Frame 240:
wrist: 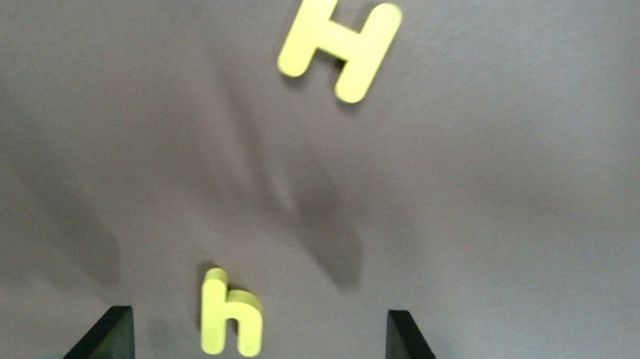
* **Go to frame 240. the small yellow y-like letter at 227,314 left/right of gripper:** Left
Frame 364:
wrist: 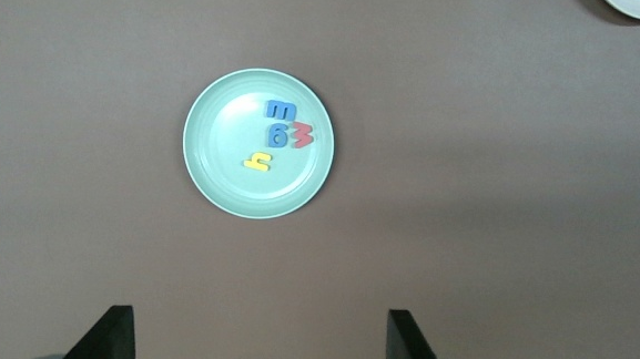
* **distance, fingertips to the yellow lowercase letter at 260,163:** 43.3 cm
